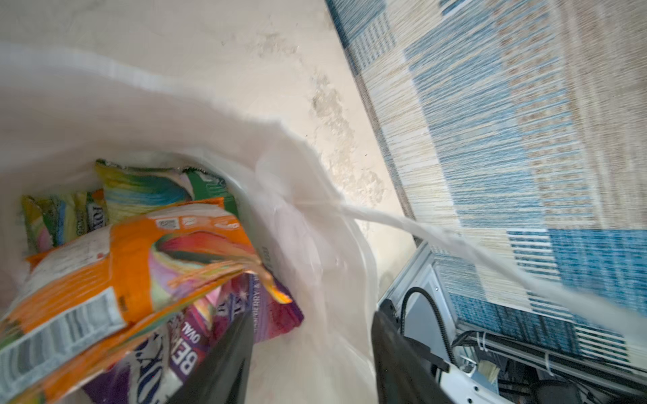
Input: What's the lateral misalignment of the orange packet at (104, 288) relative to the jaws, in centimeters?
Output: 10.8 cm left
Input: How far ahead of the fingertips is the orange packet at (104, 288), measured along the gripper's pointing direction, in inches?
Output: 1.0 in
